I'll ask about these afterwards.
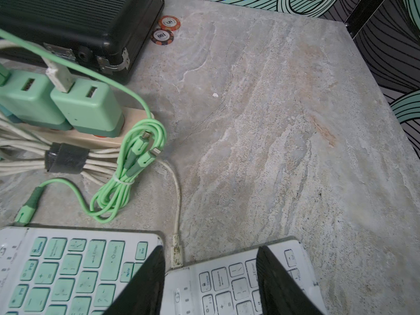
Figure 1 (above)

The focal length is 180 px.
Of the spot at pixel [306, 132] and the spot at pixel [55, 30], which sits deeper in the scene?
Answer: the spot at pixel [306, 132]
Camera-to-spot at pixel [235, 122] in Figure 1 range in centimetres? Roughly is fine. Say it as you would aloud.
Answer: twenty-six centimetres
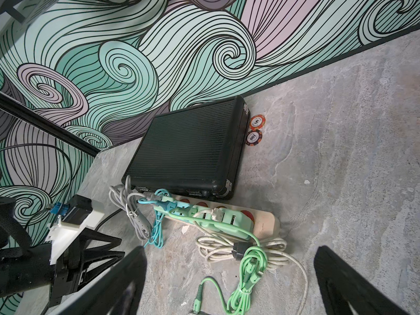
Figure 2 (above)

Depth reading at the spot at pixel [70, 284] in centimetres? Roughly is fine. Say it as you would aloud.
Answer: thirty centimetres
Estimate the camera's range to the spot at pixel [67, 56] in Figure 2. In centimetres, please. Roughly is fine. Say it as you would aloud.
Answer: fifty-one centimetres
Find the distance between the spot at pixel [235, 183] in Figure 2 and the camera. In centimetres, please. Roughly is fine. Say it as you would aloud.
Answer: thirty-five centimetres
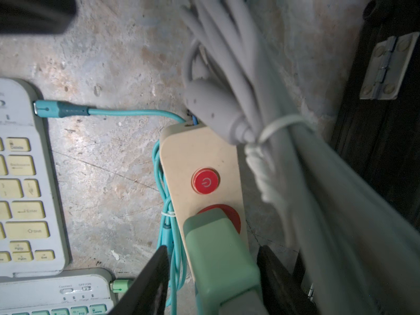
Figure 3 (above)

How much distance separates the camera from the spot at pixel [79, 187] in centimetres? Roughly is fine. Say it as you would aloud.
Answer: fourteen centimetres
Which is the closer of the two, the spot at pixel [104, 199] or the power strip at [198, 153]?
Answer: the power strip at [198, 153]
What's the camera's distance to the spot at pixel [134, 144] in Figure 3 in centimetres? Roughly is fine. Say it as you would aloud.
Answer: fourteen centimetres
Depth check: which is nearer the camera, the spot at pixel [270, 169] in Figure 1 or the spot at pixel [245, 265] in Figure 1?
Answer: the spot at pixel [245, 265] in Figure 1
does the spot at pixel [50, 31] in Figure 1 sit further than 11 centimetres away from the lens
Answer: yes
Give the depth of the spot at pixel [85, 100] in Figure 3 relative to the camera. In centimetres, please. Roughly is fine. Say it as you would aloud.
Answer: twelve centimetres
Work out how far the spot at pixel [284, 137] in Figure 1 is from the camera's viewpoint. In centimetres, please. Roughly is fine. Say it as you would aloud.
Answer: twenty-six centimetres
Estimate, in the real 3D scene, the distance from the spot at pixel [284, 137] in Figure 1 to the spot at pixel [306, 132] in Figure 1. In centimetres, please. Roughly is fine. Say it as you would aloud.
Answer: four centimetres
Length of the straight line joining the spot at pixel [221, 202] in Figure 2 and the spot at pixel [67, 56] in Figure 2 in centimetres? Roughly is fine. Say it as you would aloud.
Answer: fifty-four centimetres
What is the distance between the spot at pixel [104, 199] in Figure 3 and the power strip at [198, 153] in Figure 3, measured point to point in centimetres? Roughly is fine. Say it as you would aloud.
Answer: ten centimetres
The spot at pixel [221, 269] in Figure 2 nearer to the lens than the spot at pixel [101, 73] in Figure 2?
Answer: yes
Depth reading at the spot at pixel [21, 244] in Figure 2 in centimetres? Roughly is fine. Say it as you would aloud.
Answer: thirty centimetres
